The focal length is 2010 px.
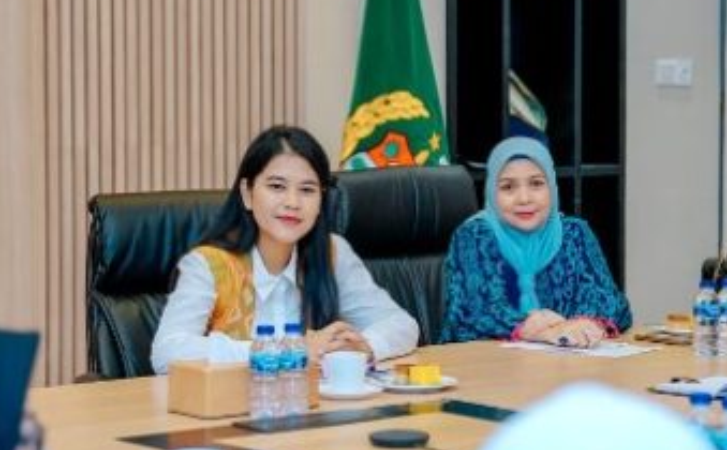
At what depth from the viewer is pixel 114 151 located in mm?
6233

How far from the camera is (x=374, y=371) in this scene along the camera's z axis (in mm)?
4077

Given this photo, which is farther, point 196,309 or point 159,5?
point 159,5

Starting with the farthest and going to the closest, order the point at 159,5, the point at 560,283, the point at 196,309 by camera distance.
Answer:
the point at 159,5
the point at 560,283
the point at 196,309

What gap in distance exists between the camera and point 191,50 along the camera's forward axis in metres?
6.35

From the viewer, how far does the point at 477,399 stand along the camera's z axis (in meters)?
3.75

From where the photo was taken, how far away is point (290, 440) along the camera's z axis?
3314 millimetres

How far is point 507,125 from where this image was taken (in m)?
7.17

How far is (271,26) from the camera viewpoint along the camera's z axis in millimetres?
6497

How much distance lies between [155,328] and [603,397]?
3.36 m

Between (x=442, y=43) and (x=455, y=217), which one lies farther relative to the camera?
(x=442, y=43)

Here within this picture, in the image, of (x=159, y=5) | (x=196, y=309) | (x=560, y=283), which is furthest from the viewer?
(x=159, y=5)

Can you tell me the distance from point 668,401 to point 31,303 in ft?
9.18

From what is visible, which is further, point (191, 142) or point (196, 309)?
point (191, 142)

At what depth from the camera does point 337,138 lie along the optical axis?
6.63 meters

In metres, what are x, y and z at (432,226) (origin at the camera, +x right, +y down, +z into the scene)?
(0.17, 0.00, 5.04)

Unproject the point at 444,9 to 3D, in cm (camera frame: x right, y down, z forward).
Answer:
(28, -75, 695)

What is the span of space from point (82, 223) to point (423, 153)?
1.08 meters

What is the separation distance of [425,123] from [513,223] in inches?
53.8

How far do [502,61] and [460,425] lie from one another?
378 cm

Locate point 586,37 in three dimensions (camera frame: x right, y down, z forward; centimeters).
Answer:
(83, -70, 742)

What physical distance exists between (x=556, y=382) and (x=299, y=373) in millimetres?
616

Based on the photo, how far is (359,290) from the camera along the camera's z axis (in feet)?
15.1
